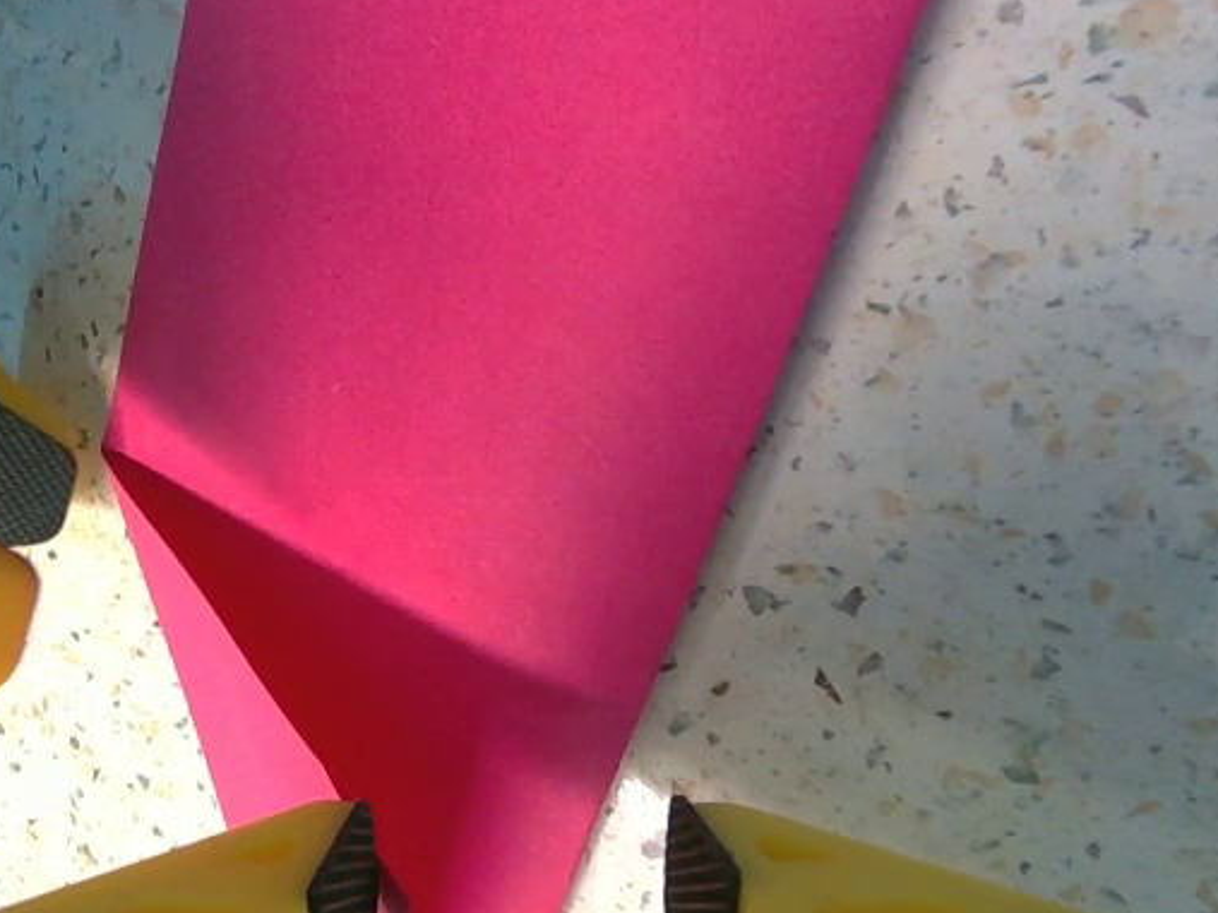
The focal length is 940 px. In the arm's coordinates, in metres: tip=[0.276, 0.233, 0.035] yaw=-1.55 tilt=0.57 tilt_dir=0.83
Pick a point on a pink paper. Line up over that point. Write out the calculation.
Pink paper: at (508, 176)
Where the gripper would land: (610, 762)
Error right in the picture ≈ -0.013 m
Error up in the picture ≈ 0.071 m
Picture right, in the arm's axes = (cos(yaw), sin(yaw)) = (cos(-1.55), sin(-1.55)) = (0.021, -1.000)
Picture up, in the arm's axes = (-sin(yaw), cos(yaw)) = (1.000, 0.021)
Move = error right × picture right + error up × picture up = -0.013 × (0.021, -1.000) + 0.071 × (1.000, 0.021) = (0.071, 0.014) m
Target = tip + move = (0.276, 0.233) + (0.071, 0.014) = (0.347, 0.247) m
Distance to move = √(0.071² + 0.014²) = 0.072 m
Lined up to begin with (within 0.02 m)? 0.072 ≥ 0.02, so no
